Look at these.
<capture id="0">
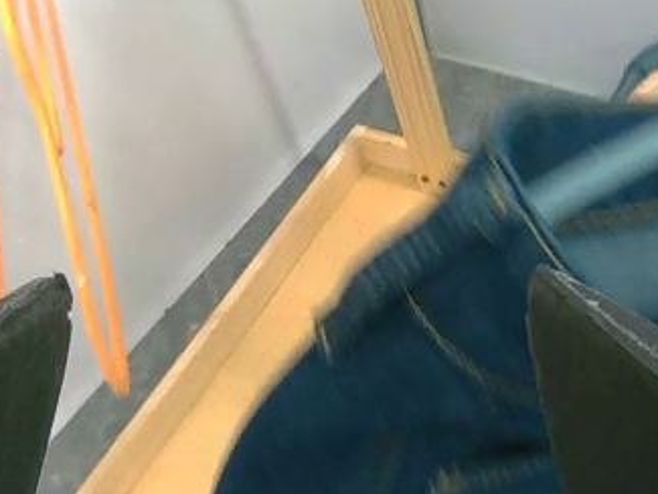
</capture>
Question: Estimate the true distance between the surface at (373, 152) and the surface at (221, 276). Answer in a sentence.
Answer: The estimated distance from the surface at (221, 276) to the surface at (373, 152) is 22.7cm.

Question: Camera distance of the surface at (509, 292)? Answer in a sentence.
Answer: From the viewpoint of this photo, the surface at (509, 292) is 18.9cm away.

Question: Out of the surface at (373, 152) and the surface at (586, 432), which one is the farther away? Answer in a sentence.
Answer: Measured from the camera, the farther of the surface at (373, 152) and the surface at (586, 432) is the surface at (373, 152).

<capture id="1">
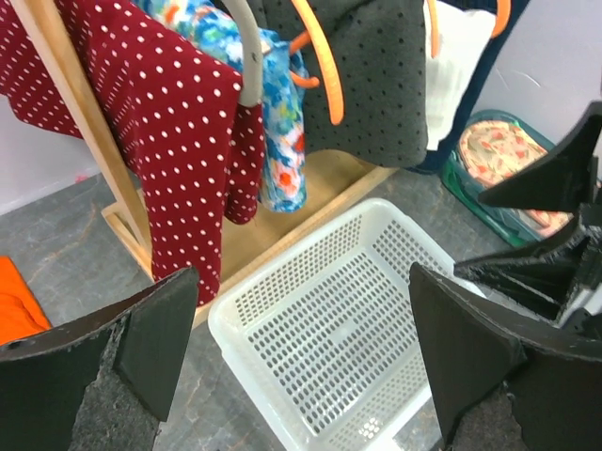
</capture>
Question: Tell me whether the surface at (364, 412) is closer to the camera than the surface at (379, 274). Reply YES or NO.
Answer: YES.

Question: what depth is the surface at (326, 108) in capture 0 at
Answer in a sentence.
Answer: Measured from the camera, the surface at (326, 108) in capture 0 is 102.9cm away.

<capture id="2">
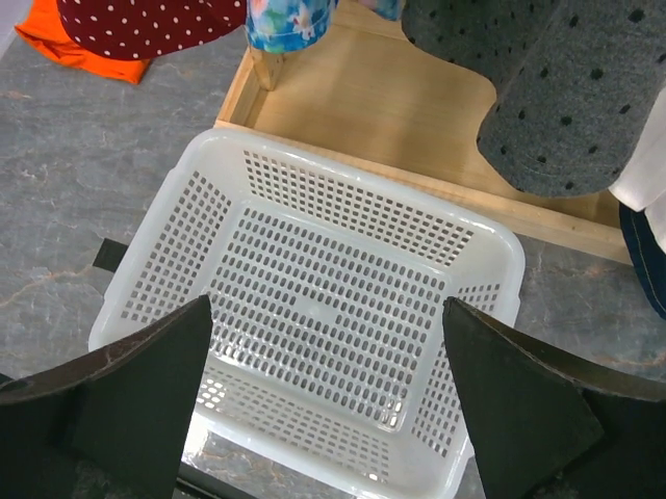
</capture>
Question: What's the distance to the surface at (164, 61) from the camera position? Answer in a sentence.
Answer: The surface at (164, 61) appears at a camera distance of 56.2cm.

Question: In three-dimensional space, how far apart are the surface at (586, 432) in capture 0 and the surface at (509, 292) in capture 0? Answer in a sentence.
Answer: The surface at (586, 432) in capture 0 and the surface at (509, 292) in capture 0 are 7.0cm apart.

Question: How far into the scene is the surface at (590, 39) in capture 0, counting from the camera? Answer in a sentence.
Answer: The surface at (590, 39) in capture 0 is at a depth of 93.6cm.

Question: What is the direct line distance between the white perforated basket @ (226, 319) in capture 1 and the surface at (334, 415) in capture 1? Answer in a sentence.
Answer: The Euclidean distance from the white perforated basket @ (226, 319) in capture 1 to the surface at (334, 415) in capture 1 measures 21.1cm.

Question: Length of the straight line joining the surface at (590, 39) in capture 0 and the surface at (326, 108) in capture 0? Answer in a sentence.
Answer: The 3D distance between the surface at (590, 39) in capture 0 and the surface at (326, 108) in capture 0 comes to 33.3cm.

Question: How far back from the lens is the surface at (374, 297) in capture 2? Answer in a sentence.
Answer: The surface at (374, 297) in capture 2 has a depth from the camera of 46.3cm.

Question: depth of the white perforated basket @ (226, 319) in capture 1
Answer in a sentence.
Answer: Seen from the camera, the white perforated basket @ (226, 319) in capture 1 lies at a depth of 50.0cm.

